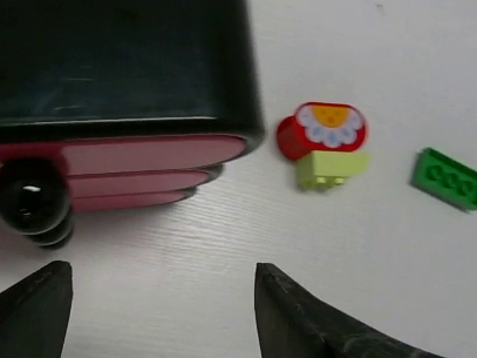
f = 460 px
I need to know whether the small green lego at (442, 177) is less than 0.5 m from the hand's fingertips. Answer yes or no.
yes

